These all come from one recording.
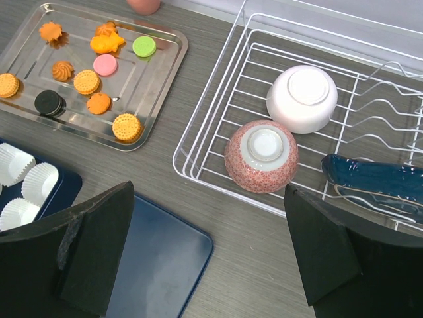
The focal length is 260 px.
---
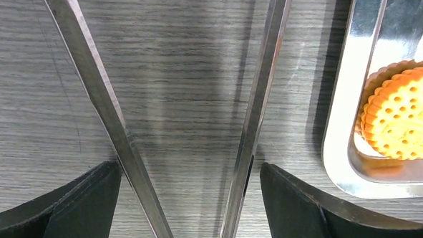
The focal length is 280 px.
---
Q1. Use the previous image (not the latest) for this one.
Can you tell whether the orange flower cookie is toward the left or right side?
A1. left

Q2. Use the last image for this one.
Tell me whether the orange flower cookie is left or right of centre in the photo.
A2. right

